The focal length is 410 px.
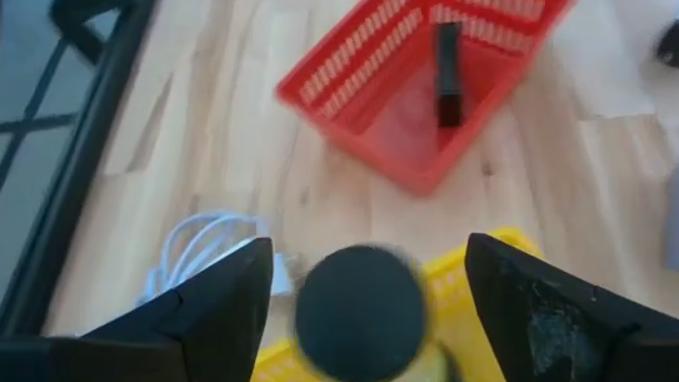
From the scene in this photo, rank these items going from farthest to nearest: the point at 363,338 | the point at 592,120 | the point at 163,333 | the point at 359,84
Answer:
the point at 359,84 > the point at 592,120 > the point at 363,338 > the point at 163,333

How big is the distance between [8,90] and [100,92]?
7.000 ft

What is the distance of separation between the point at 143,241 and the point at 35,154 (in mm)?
1775

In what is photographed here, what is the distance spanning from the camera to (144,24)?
0.403m

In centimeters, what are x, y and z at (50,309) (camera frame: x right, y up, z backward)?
(-20.0, -8.2, -27.8)

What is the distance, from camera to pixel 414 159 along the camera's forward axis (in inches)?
10.35

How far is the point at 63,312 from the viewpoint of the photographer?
0.900 feet

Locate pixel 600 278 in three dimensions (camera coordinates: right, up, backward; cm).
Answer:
(13.6, -4.5, -20.9)

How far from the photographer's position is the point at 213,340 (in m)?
0.067

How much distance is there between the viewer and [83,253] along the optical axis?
0.963 feet

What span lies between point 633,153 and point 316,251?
0.196 meters

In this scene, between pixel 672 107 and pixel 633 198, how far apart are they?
2.72 inches

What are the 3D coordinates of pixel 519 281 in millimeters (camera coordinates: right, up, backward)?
(36, -18, -81)

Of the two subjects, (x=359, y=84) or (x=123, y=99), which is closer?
(x=359, y=84)

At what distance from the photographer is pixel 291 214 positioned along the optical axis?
0.269 meters

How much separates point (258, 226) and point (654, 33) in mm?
295

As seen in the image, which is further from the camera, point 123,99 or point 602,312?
point 123,99

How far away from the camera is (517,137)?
257mm

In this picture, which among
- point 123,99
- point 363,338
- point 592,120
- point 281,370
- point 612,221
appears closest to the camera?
point 363,338

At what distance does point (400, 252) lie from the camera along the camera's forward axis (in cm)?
24.0

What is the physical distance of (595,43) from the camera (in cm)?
27.5

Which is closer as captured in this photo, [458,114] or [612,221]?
[612,221]

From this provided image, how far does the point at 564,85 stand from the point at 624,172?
0.229 ft
